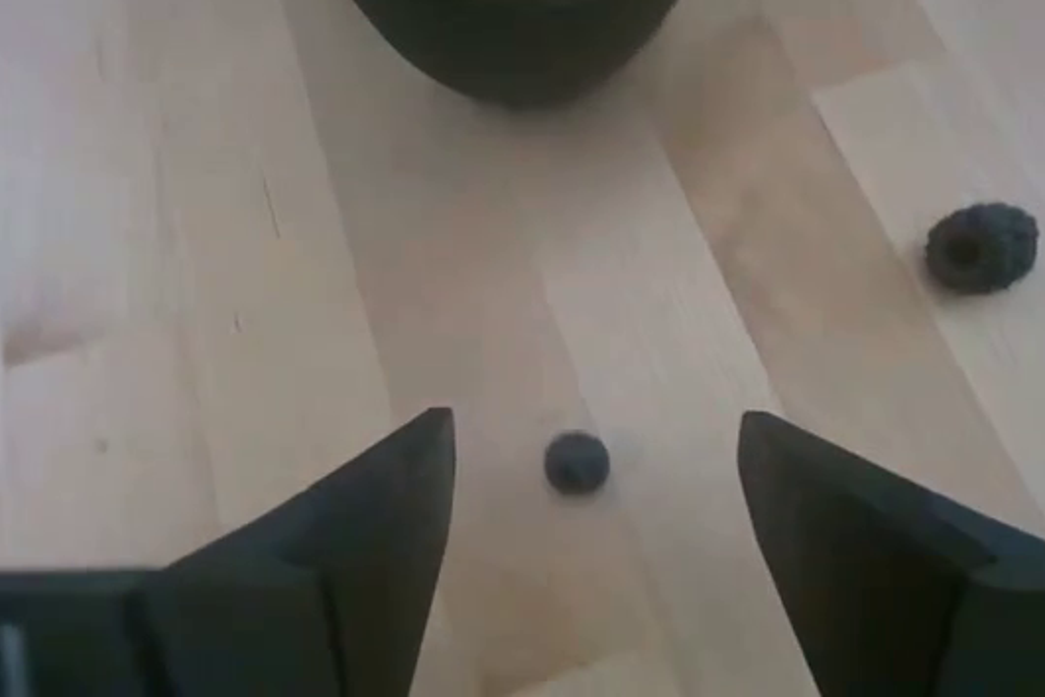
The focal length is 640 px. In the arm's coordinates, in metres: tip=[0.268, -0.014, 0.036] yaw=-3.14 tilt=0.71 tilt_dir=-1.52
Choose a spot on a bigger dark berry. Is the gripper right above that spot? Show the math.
Bigger dark berry: pixel (983, 245)
Going straight down, the gripper lands at: (597, 487)
Error right in the image ≈ 0.097 m
Error up in the image ≈ 0.058 m
Image right, in the arm's axes = (cos(yaw), sin(yaw)) = (cos(-3.14), sin(-3.14)) = (-1.000, -0.002)
Image up, in the arm's axes = (-sin(yaw), cos(yaw)) = (0.002, -1.000)
Move = error right × image right + error up × image up = 0.097 × (-1.000, -0.002) + 0.058 × (0.002, -1.000) = (-0.097, -0.058) m
Goal = tip + move = (0.268, -0.014) + (-0.097, -0.058) = (0.171, -0.072) m
Distance to move = √((-0.097)² + (-0.058)²) = 0.113 m
Lined up (within 0.02 m)? 0.113 ≥ 0.02, so no
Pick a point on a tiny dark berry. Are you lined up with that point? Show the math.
Tiny dark berry: pixel (577, 461)
Going straight down, the gripper lands at: (597, 487)
Error right in the image ≈ -0.005 m
Error up in the image ≈ 0.006 m
Image right, in the arm's axes = (cos(yaw), sin(yaw)) = (cos(-3.14), sin(-3.14)) = (-1.000, -0.002)
Image up, in the arm's axes = (-sin(yaw), cos(yaw)) = (0.002, -1.000)
Move = error right × image right + error up × image up = -0.005 × (-1.000, -0.002) + 0.006 × (0.002, -1.000) = (0.005, -0.006) m
Goal = tip + move = (0.268, -0.014) + (0.005, -0.006) = (0.273, -0.020) m
Distance to move = √(0.005² + (-0.006)²) = 0.008 m
Lined up (within 0.02 m)? 0.008 < 0.02, so yes
